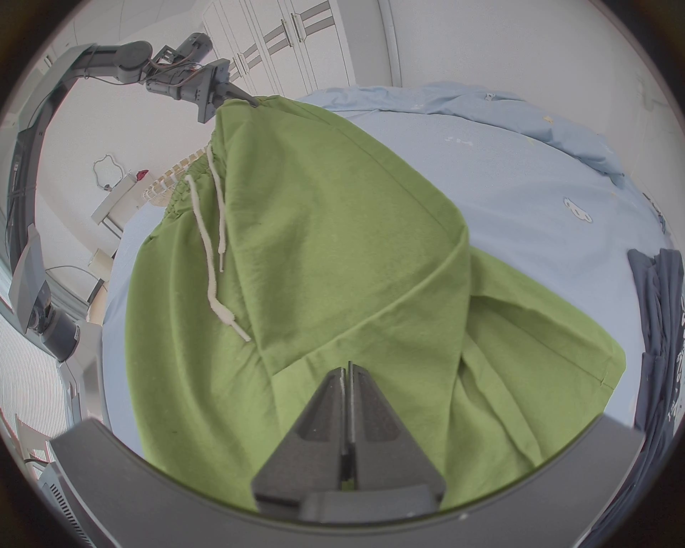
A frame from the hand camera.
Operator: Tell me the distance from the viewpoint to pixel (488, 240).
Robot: 12.9 centimetres.
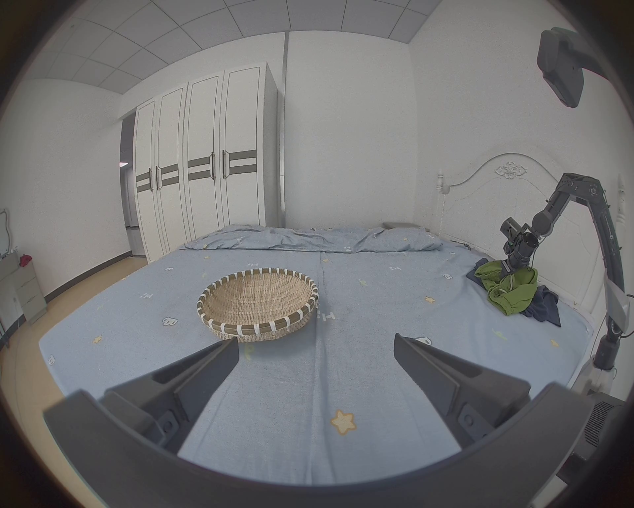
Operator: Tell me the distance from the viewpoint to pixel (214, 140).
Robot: 116.2 centimetres.
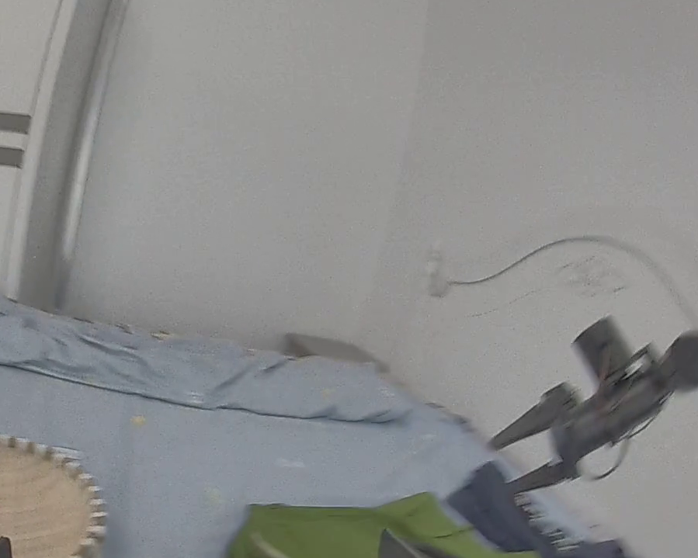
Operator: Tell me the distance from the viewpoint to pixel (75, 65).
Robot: 123.4 centimetres.
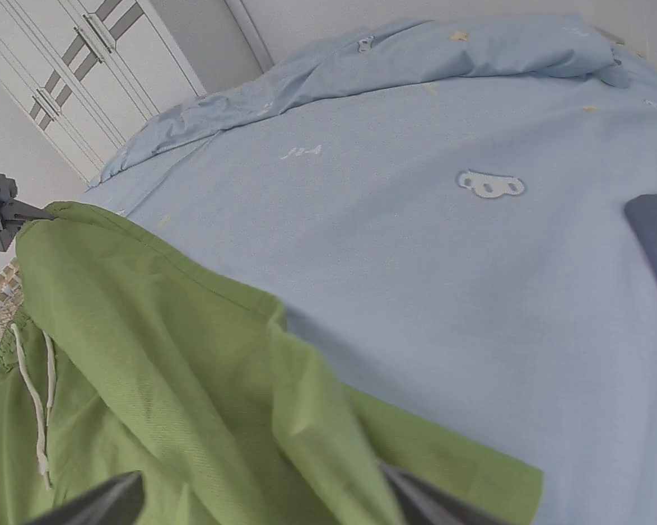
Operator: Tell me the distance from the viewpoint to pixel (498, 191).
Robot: 21.8 centimetres.
